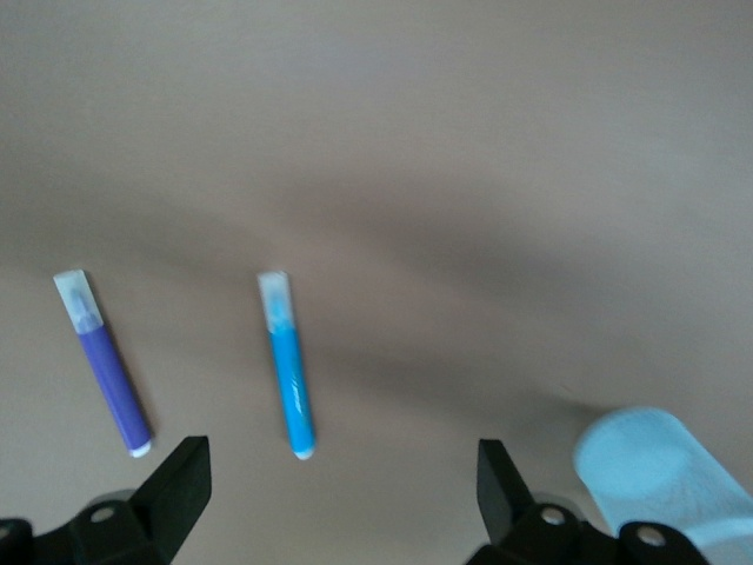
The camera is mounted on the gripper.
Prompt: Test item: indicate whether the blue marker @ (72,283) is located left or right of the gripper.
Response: Left for the blue marker @ (72,283).

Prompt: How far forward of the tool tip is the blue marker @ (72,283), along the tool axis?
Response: Still 10.8 cm.

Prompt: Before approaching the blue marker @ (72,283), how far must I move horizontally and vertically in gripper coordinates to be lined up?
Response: It's 16.7 cm to the left and 4.9 cm up.

